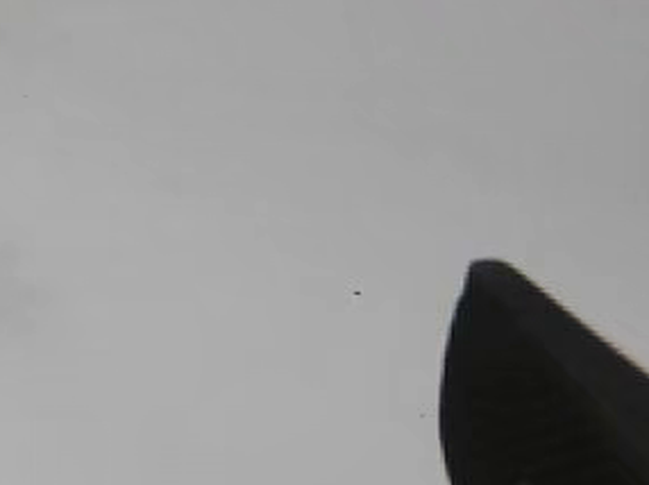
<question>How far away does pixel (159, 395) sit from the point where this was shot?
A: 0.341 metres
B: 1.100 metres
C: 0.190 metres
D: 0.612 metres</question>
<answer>A</answer>
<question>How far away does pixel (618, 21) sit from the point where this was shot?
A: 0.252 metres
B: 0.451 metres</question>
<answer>B</answer>
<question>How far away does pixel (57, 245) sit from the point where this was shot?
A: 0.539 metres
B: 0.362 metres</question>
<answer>B</answer>
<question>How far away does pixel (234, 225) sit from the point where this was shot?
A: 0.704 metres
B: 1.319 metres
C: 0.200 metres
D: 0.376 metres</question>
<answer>D</answer>
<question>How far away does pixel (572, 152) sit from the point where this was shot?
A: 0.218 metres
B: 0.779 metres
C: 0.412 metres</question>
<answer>C</answer>
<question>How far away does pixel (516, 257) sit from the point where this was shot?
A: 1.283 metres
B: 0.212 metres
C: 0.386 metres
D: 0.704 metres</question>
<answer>C</answer>
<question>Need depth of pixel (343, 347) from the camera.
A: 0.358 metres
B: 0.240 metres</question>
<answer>A</answer>
